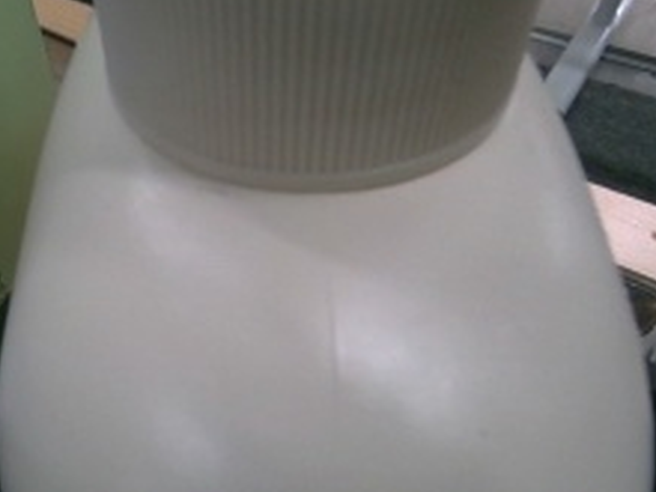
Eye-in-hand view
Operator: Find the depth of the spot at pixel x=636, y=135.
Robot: I'd estimate 1.34 m.
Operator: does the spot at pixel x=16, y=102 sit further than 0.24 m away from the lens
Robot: No.
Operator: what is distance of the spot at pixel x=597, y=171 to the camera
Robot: Its depth is about 1.27 m.
